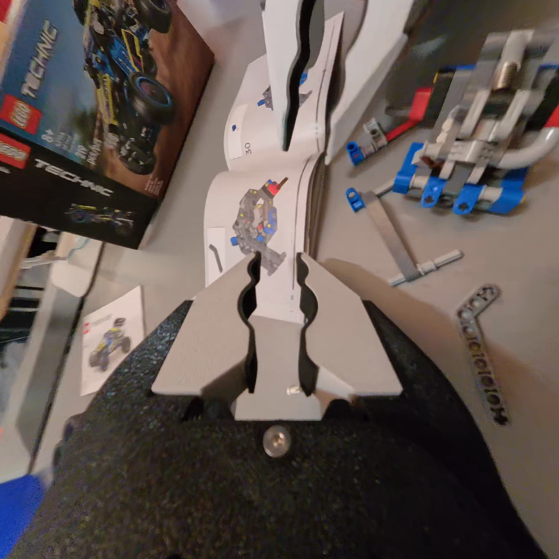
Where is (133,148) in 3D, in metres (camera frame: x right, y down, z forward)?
(-0.157, -0.141, 0.252)

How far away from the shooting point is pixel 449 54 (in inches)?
6.02

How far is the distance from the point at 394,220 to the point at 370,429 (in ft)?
0.45

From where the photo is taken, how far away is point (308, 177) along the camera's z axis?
6.54 inches

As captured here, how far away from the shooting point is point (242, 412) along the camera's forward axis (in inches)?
7.35

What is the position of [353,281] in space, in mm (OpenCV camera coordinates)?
(51, 1, 160)

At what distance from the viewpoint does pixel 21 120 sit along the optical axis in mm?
188

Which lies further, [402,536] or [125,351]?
[125,351]

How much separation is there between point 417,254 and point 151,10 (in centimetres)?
32.9

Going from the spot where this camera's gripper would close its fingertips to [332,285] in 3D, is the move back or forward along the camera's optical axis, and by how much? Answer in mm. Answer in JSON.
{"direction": "back", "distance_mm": 48}

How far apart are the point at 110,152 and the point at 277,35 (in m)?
0.21

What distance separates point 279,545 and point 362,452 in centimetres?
2.1

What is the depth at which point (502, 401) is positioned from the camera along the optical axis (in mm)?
109

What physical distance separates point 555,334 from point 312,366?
12.5cm

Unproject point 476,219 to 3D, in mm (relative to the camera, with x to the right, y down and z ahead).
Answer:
(111, -34, 132)

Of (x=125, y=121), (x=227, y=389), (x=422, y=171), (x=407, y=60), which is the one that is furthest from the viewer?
(x=125, y=121)

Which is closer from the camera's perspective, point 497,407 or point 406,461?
point 406,461

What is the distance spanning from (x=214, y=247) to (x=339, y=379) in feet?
0.58

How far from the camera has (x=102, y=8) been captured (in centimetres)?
20.0

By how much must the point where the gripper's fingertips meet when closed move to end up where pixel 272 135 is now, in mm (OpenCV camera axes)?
(-6, -110, 50)

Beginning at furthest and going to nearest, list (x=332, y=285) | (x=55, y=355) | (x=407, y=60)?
(x=55, y=355) → (x=407, y=60) → (x=332, y=285)

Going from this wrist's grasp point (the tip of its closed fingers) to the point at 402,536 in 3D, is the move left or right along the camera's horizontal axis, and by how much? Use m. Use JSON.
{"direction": "right", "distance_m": 0.020}

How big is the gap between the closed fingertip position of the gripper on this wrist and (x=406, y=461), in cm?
12.0

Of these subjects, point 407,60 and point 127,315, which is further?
point 127,315

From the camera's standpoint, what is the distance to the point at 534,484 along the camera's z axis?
10.5cm

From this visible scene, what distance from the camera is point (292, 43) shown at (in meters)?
0.12

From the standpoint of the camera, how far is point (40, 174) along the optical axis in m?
0.21
